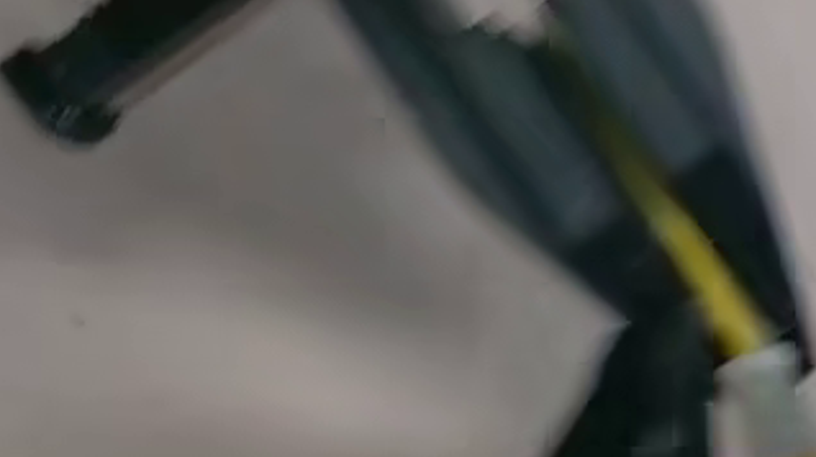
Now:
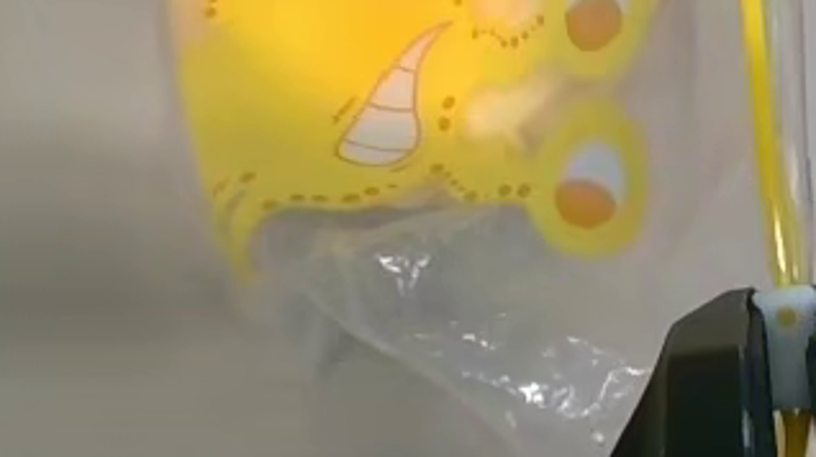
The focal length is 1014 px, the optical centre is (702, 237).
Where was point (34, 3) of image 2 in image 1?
out of view
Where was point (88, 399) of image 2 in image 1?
out of view
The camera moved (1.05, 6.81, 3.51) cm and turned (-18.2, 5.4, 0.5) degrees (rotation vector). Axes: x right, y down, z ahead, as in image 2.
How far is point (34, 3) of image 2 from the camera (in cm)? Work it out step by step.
Match in image 1: out of view, so can't triangulate
Depth by eye ≈ 16.3 cm
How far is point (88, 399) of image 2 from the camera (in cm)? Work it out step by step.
Match in image 1: out of view, so can't triangulate
Depth by eye ≈ 15.6 cm
